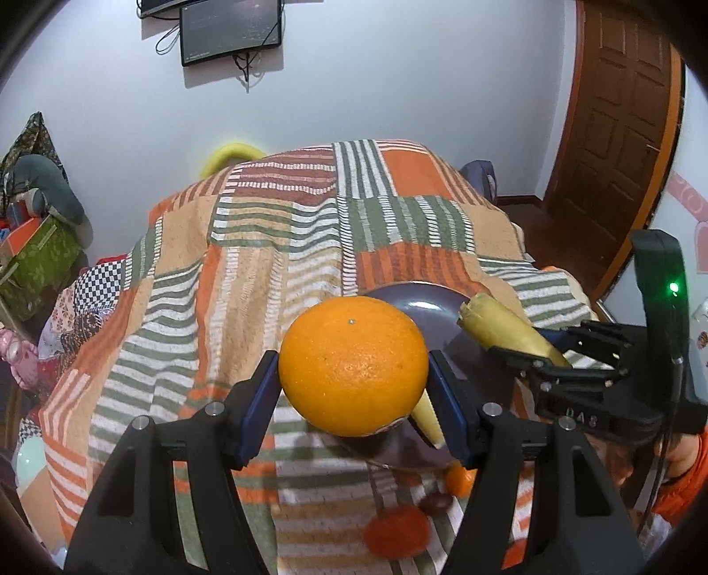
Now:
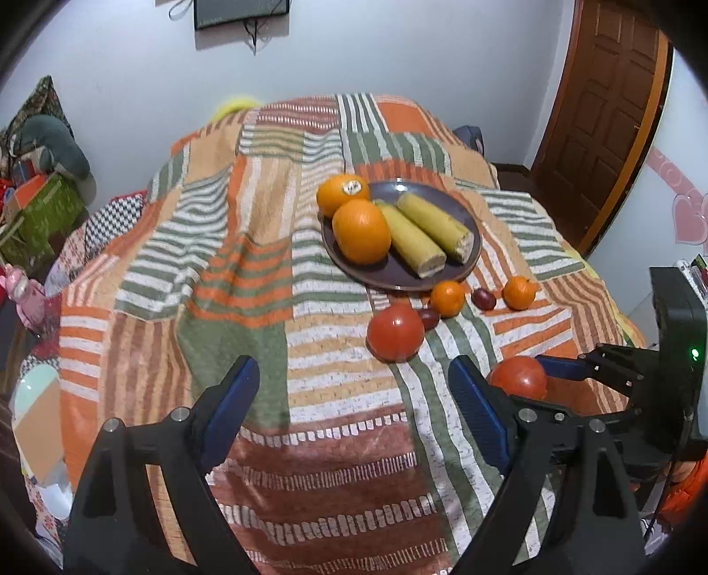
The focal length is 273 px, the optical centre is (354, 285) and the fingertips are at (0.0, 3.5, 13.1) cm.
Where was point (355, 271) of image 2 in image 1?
[353, 447]
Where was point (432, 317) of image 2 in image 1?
[445, 505]
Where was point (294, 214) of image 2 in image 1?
[277, 342]
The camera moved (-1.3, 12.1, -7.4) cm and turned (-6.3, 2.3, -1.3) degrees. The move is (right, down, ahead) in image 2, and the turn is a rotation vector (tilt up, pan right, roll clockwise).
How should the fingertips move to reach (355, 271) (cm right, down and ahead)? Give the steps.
Same point in image 1: (353, 447)
Lens distortion: too large to triangulate
Estimated depth ≈ 27.6 cm
Right of the camera = (x − centre x) × depth ÷ focal length = (355 − 354) × 27.6 ÷ 273 = 0.1 cm
Down from the camera = (y − centre y) × depth ÷ focal length = (271 − 285) × 27.6 ÷ 273 = -1.4 cm
Offset = (right, down, depth) − fingertips = (0.1, -1.4, 27.6) − (0.0, 3.5, 13.1) = (0.1, -4.9, 14.5) cm
Is that point where the fingertips would close? no
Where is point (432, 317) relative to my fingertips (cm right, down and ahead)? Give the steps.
Same point in image 1: (445, 505)
Lens distortion: too large to triangulate
Estimated depth ≈ 24.0 cm
Right of the camera ≈ 7.0 cm
Down from the camera ≈ 2.9 cm
Offset = (right, down, depth) − fingertips = (7.0, 2.9, 24.0) − (0.0, 3.5, 13.1) = (7.0, -0.6, 10.9) cm
Is that point where the fingertips would close? no
